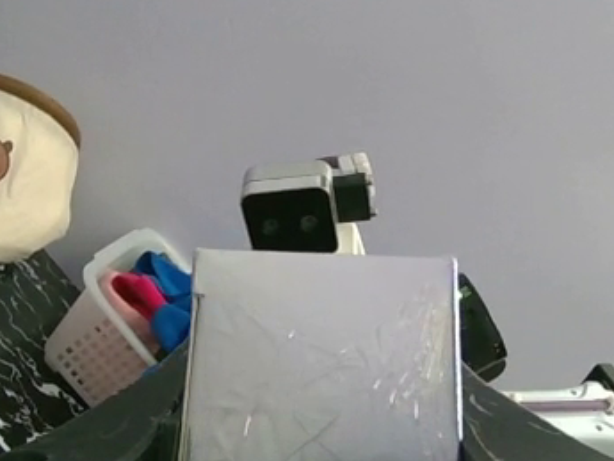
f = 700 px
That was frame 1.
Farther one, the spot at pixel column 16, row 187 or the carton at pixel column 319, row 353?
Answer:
Ranking the spot at pixel column 16, row 187 and the carton at pixel column 319, row 353 by depth, the farther comes out as the spot at pixel column 16, row 187.
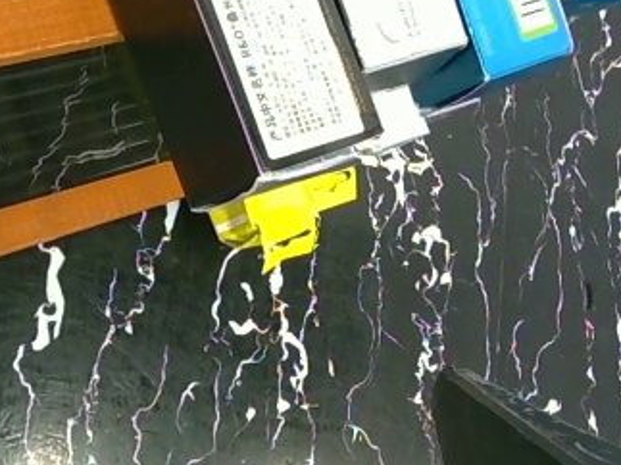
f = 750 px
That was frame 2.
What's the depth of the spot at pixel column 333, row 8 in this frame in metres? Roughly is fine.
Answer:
The image puts the spot at pixel column 333, row 8 at a depth of 0.23 m.
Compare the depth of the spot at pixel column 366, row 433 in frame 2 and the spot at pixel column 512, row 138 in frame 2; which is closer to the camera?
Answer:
For the spot at pixel column 366, row 433 in frame 2 versus the spot at pixel column 512, row 138 in frame 2, closer to the camera is the spot at pixel column 366, row 433 in frame 2.
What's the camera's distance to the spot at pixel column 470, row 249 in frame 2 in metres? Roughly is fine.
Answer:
The spot at pixel column 470, row 249 in frame 2 lies at roughly 0.52 m from the camera.
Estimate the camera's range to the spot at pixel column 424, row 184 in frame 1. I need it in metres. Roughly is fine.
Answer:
In camera coordinates, the spot at pixel column 424, row 184 in frame 1 has a depth of 0.86 m.
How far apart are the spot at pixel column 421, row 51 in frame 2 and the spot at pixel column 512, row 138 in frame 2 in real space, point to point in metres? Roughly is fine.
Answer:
The direct distance between the spot at pixel column 421, row 51 in frame 2 and the spot at pixel column 512, row 138 in frame 2 works out to 0.33 m.
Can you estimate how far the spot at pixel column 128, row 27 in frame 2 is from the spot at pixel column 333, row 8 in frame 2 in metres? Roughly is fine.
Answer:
In the real scene, the spot at pixel column 333, row 8 in frame 2 and the spot at pixel column 128, row 27 in frame 2 are separated by 0.06 m, point to point.
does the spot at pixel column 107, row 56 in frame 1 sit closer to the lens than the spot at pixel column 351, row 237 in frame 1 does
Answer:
No.
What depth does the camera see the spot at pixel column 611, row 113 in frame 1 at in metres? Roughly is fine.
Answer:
Seen from the camera, the spot at pixel column 611, row 113 in frame 1 lies at a depth of 0.82 m.
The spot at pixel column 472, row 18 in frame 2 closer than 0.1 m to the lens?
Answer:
No.
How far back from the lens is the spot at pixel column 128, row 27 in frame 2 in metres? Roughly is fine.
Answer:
Looking through the camera, the spot at pixel column 128, row 27 in frame 2 is about 0.23 m away.
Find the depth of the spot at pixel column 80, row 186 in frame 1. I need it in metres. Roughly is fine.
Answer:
The range from the camera to the spot at pixel column 80, row 186 in frame 1 is 0.89 m.
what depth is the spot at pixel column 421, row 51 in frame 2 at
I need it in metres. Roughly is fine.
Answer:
Measured from the camera, the spot at pixel column 421, row 51 in frame 2 is 0.25 m away.
